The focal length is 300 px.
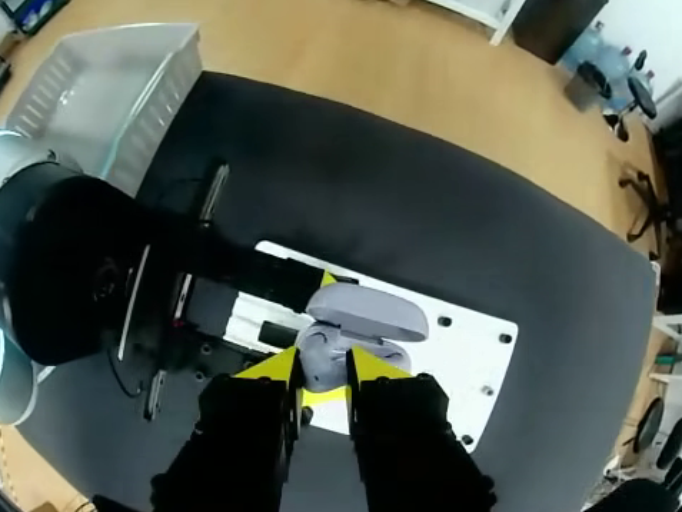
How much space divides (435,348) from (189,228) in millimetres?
255

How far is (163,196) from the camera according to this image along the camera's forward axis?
0.295m

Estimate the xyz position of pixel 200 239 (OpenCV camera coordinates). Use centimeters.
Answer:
(-5.9, -0.7, 11.9)

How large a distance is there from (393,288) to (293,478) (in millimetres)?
235

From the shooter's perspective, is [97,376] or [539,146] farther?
[539,146]

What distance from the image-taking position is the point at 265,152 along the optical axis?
0.311 metres

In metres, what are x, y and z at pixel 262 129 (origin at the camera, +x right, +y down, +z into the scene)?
(-0.089, -0.143, 0.315)

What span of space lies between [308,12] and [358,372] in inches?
69.86

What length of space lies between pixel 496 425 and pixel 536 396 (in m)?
0.065

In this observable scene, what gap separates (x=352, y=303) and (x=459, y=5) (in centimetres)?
188.0

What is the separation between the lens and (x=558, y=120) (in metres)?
1.253

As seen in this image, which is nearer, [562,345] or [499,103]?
[562,345]

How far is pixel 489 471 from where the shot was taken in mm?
273

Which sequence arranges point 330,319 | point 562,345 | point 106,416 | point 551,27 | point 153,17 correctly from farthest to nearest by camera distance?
1. point 153,17
2. point 551,27
3. point 562,345
4. point 106,416
5. point 330,319

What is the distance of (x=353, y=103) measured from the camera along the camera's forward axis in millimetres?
1161

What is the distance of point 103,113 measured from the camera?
314 mm

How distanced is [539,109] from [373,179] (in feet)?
5.189

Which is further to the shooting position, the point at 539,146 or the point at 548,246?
the point at 539,146

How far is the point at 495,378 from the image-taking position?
285 millimetres

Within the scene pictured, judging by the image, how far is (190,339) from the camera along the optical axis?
0.117 metres

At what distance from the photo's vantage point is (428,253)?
30.7cm

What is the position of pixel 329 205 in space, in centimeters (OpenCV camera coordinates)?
(-1.2, -5.2, 30.7)

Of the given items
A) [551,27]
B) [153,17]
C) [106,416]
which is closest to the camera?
[106,416]
